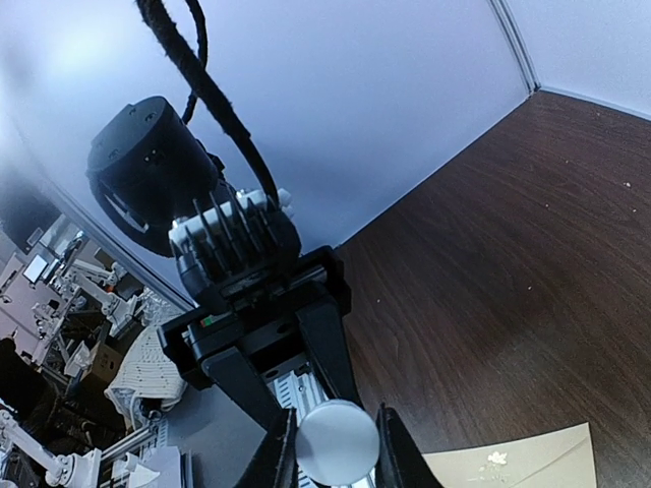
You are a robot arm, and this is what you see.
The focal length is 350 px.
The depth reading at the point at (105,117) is 53.1cm.
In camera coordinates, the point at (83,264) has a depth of 108.4cm.
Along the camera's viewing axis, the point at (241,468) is 46.8cm out.
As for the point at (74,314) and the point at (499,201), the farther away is the point at (74,314).
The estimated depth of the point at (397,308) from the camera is 52.6cm.
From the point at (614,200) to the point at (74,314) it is 425.3cm.
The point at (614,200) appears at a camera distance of 38.4cm.
